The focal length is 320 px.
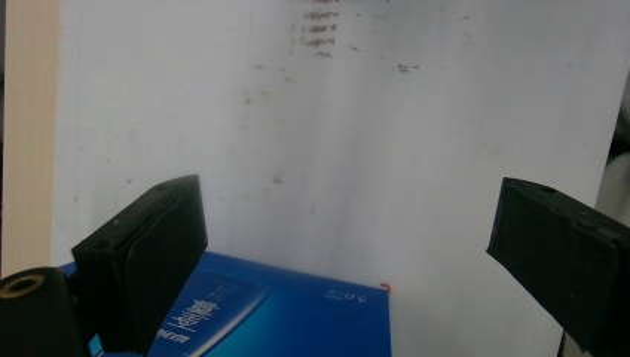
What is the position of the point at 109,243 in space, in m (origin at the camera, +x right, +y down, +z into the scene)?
(-0.040, 0.013, 0.063)

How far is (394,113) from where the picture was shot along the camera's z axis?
0.269m

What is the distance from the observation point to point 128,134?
0.317 m

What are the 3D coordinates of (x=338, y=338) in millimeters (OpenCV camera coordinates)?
(14, 101, 204)

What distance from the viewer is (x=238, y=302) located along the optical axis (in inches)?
8.97

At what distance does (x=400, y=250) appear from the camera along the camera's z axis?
279mm

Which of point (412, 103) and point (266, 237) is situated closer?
point (412, 103)

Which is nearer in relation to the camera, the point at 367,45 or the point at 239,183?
the point at 367,45

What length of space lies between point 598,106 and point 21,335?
33.4 centimetres

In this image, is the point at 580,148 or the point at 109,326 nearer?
the point at 109,326

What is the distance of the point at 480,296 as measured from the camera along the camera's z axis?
0.887 ft

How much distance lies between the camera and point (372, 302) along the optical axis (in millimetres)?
256

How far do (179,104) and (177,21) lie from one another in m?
0.076

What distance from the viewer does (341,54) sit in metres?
0.273

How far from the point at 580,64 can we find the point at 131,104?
1.270ft

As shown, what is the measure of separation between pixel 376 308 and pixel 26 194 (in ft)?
1.322

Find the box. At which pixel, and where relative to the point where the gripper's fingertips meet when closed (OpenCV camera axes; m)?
(297, 319), offset (-0.021, 0.087, 0.104)

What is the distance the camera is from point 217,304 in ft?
0.726
